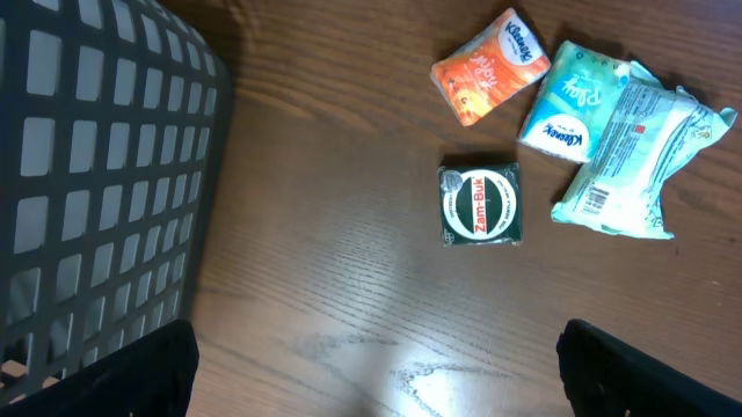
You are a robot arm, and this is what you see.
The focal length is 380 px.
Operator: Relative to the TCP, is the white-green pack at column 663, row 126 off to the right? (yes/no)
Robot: Yes
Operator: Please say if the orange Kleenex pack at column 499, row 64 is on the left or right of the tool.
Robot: Right
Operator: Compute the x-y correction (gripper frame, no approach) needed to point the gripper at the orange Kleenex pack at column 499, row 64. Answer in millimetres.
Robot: Right by 89 mm, then up by 47 mm
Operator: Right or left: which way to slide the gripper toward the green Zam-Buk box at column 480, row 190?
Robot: Right
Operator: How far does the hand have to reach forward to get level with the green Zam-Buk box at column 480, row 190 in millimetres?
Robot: 199 mm
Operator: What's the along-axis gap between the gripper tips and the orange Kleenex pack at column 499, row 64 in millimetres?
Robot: 216 mm
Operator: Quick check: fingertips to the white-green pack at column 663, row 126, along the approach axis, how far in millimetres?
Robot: 181 mm
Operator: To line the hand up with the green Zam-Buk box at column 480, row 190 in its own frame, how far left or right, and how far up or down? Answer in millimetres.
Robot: Right by 82 mm, then down by 44 mm
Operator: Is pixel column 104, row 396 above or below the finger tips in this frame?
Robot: Below
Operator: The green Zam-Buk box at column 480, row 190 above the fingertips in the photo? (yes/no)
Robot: Yes
